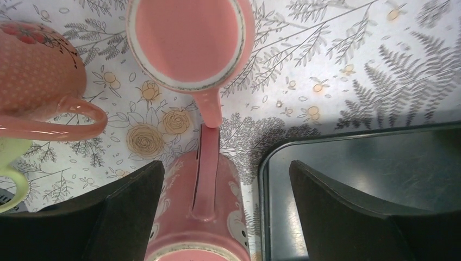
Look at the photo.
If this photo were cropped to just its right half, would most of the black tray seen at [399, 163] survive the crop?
yes
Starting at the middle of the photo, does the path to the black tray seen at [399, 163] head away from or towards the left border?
away from
